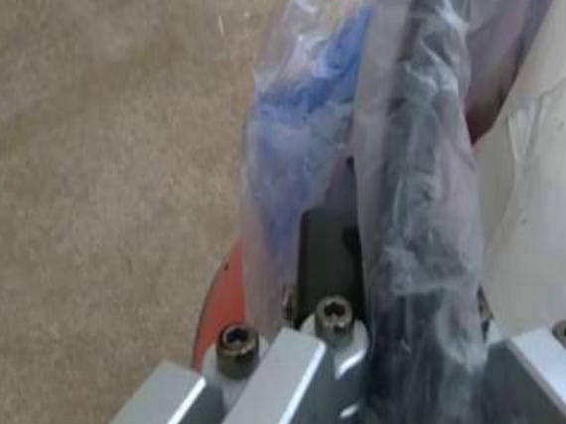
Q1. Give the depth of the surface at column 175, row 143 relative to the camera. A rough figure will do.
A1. 59 centimetres

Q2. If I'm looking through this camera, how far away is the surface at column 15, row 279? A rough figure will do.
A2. 49 centimetres

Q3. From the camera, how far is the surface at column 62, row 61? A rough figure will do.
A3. 63 centimetres

